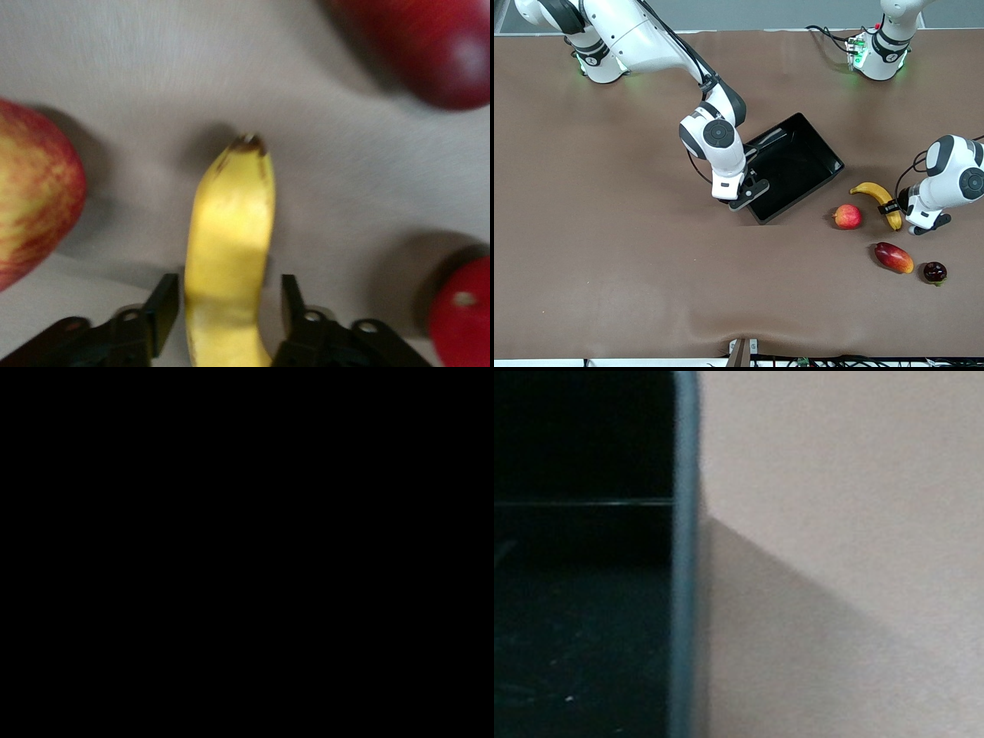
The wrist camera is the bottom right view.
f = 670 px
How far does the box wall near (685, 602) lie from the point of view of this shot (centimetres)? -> Maybe 10.9 centimetres.
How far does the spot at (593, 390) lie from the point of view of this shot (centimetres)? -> Maybe 13.5 centimetres.
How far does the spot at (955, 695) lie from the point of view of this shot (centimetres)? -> Maybe 19.8 centimetres.
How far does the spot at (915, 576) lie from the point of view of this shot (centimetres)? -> Maybe 20.4 centimetres.
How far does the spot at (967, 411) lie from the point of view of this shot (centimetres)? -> Maybe 21.1 centimetres.
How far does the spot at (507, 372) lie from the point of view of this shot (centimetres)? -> Maybe 12.8 centimetres.
